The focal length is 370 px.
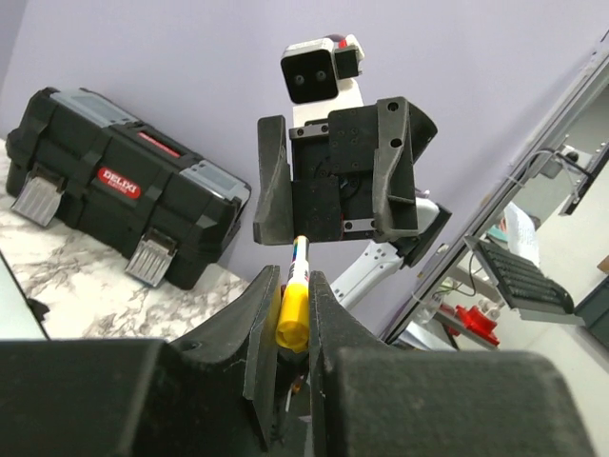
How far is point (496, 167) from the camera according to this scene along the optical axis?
2.573ft

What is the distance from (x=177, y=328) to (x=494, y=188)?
2.252 ft

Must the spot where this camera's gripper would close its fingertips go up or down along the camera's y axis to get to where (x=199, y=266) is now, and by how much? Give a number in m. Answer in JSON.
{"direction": "down", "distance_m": 0.044}

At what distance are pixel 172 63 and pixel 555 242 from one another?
9.897 ft

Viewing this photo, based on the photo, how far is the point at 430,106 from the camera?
0.755m

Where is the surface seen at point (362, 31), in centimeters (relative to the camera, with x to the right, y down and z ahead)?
(10.7, -39.2, 72.1)

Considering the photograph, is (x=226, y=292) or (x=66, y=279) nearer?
(x=66, y=279)

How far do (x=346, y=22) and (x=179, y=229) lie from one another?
1.669 ft

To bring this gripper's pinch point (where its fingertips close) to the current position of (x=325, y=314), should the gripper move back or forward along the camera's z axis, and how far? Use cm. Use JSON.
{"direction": "back", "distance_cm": 5.1}

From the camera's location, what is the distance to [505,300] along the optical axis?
0.683m

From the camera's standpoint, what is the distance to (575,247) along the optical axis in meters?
2.657

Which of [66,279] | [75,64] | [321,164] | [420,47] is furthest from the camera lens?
[75,64]

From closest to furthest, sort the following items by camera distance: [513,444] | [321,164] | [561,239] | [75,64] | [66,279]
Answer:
[513,444] < [321,164] < [66,279] < [75,64] < [561,239]

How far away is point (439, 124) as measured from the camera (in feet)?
2.511

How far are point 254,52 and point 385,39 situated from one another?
0.263m

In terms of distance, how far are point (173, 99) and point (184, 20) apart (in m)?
0.156

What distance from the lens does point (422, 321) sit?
1.179 m

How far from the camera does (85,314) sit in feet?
1.838

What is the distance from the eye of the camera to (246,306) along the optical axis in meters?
0.103

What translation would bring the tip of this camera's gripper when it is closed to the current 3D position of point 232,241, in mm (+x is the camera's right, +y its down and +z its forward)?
(-174, 1, 756)

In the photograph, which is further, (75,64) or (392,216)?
(75,64)

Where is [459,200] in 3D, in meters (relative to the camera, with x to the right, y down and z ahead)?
(0.332, -0.071, 0.811)

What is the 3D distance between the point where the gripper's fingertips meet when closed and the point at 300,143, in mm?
171

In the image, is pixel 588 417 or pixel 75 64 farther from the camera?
pixel 588 417

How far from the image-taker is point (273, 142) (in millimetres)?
284

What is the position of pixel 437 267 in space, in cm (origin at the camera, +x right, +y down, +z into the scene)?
(29.9, 7.8, 85.4)

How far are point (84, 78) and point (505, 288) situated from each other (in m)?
0.965
